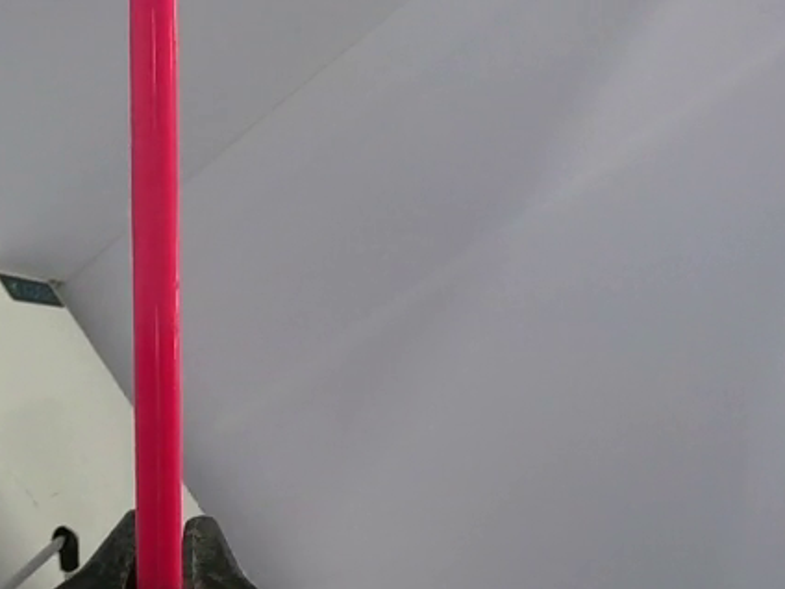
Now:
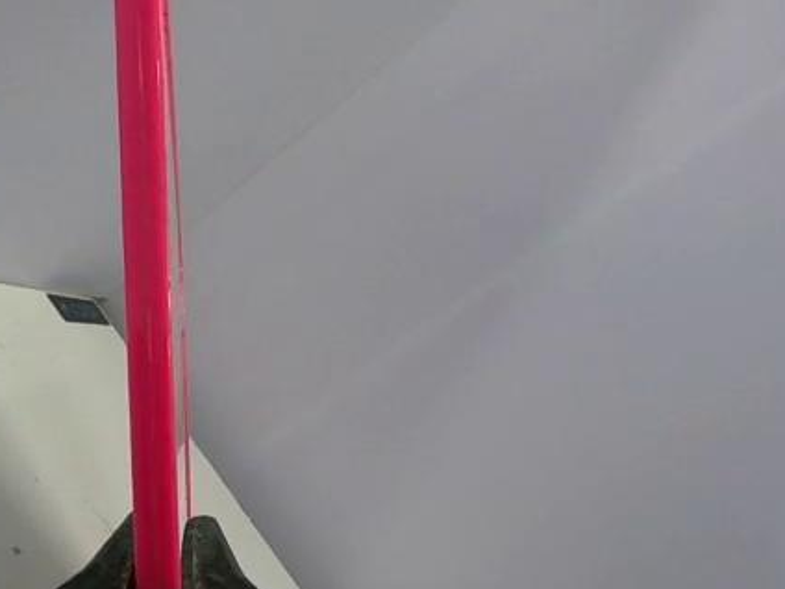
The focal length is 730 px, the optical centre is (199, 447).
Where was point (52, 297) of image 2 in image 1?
[2, 276]
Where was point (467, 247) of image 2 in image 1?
[419, 234]
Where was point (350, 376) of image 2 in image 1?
[302, 363]
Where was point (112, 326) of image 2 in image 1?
[66, 309]
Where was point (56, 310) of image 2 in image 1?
[5, 289]
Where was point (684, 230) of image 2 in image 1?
[632, 220]
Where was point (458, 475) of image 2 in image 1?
[407, 463]
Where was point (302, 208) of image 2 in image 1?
[257, 193]
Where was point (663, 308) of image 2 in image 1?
[612, 298]
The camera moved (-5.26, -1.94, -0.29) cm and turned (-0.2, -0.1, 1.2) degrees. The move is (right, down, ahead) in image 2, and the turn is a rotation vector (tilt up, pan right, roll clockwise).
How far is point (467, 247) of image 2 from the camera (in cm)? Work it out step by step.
In image 1: (419, 234)
Lens distortion: small
With the camera's turn undone = (419, 234) rotated by (0.2, 0.1, -1.2) degrees = (416, 227)
Shift in x = 416 - 467 = -51 px
Pixels from centre = 416 - 199 = 217 px
Depth = (focal length * move right - pixels from centre * move ahead) / shift = (730 * (-5.26) - 217 * (-0.29)) / (-51) = (-3839.8 - (-62.93)) / (-51) = -3776.87 / (-51) = 74.1 cm
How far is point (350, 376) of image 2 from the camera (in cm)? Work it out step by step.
In image 1: (302, 363)
Lens distortion: small
With the camera's turn undone = (302, 363) rotated by (0.2, 0.1, -1.2) degrees = (302, 358)
Shift in x = 302 - 350 = -48 px
Pixels from centre = 302 - 199 = 103 px
Depth = (focal length * move right - pixels from centre * move ahead) / shift = (730 * (-5.26) - 103 * (-0.29)) / (-48) = (-3839.8 - (-29.87)) / (-48) = -3809.93 / (-48) = 79.4 cm
